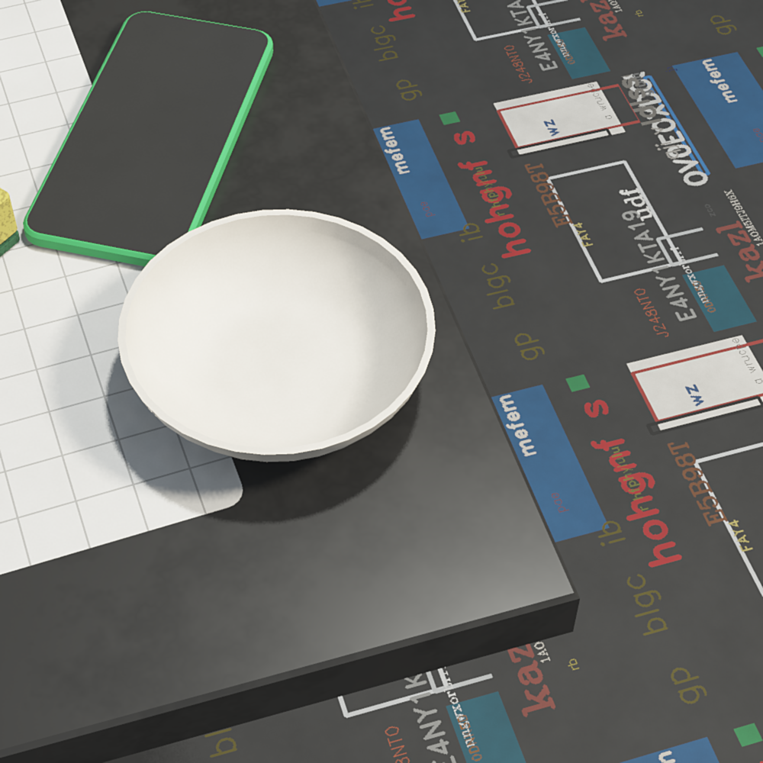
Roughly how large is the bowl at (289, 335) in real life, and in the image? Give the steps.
Physical size: about 12.6 cm
Edges: (118, 335), (433, 335)
Size in pixels = 433 - 118 = 315 px
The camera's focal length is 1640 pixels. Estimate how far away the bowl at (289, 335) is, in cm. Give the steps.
Distance from the camera = focal length * physical size / size in pixels = 1640 * 12.6 / 315 = 65.6 cm
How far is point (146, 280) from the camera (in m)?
0.671
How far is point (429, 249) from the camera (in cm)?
172.1
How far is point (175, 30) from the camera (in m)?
0.799
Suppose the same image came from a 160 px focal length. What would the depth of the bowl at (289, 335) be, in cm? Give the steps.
Distance from the camera = focal length * physical size / size in pixels = 160 * 12.6 / 315 = 6.4 cm
